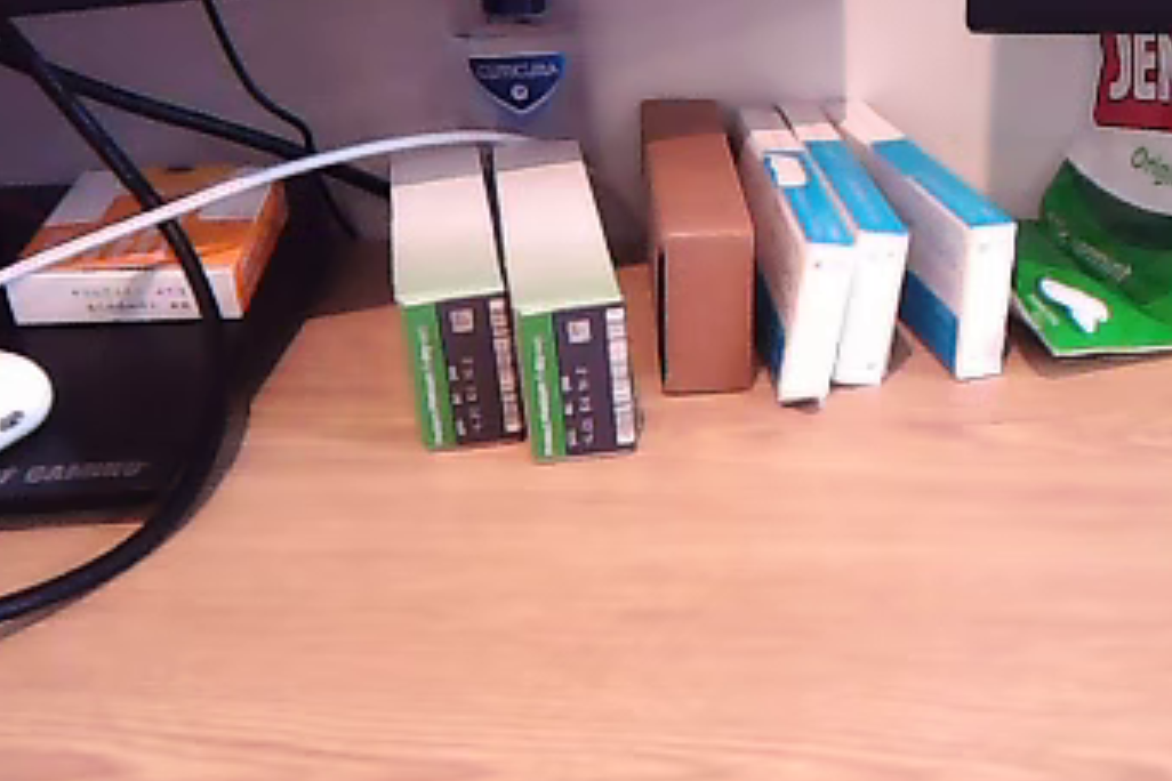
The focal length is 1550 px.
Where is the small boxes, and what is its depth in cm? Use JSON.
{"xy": [680, 279], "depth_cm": 48.1}
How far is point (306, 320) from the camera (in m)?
0.556
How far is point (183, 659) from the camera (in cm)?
38.0
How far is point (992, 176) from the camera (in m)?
0.592
